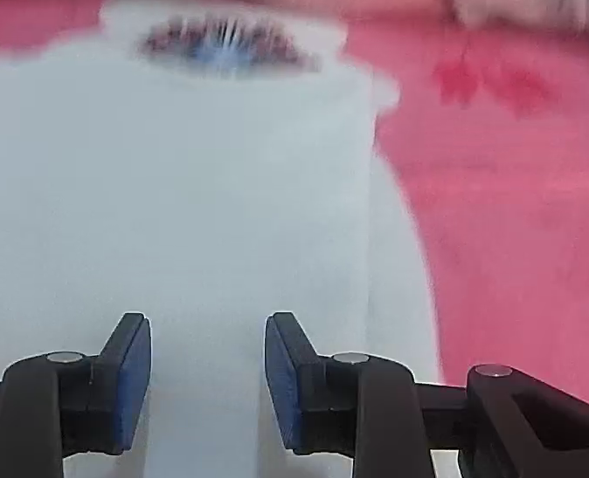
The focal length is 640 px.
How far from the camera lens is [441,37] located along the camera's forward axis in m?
0.533

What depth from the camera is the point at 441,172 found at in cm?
34.9

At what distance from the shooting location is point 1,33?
1.444ft

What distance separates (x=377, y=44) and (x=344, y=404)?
17.52 inches

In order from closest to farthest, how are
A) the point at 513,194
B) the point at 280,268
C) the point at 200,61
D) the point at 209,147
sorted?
the point at 280,268
the point at 209,147
the point at 513,194
the point at 200,61

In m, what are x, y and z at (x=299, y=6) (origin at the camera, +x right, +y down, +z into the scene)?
(0.007, -0.192, 0.518)

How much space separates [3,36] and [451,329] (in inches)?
15.15

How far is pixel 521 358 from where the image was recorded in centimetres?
23.6

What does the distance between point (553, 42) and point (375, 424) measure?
59.3 cm

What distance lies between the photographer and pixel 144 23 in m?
0.480

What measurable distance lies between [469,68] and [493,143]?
12.5 cm

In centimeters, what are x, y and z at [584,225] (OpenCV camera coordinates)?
(15.6, -0.4, 32.6)

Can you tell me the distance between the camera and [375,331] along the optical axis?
0.679 ft

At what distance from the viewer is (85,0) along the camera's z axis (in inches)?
19.75

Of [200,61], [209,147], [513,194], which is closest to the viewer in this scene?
[209,147]

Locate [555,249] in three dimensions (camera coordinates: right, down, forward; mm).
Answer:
(129, 7, 304)

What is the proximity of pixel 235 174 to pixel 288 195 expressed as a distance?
0.023 meters

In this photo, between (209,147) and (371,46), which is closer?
(209,147)

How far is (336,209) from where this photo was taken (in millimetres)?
250

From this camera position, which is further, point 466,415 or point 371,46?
point 371,46

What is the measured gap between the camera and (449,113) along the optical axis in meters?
0.417

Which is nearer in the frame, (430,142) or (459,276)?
(459,276)

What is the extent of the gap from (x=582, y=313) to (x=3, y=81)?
0.993 feet
